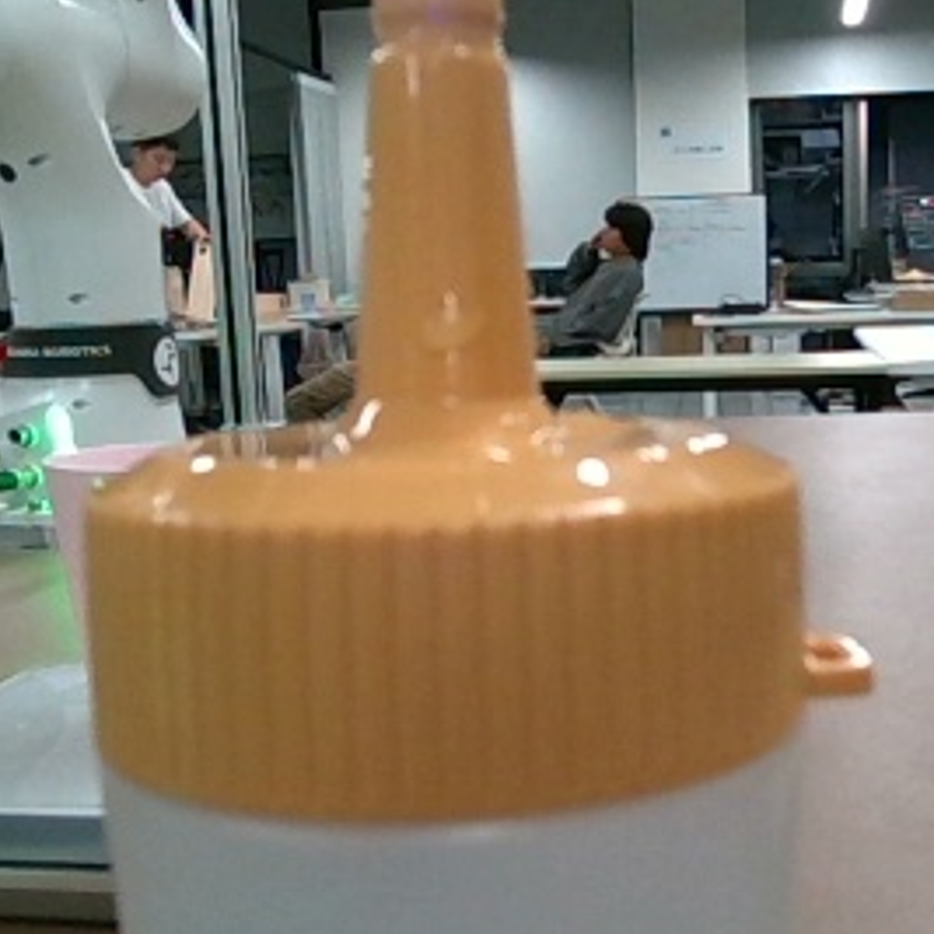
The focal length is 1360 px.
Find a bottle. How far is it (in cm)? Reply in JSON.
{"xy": [449, 879], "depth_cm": 8.7}
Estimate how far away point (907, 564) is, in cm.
79.2
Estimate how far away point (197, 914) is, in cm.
9.3
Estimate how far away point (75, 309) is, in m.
0.969
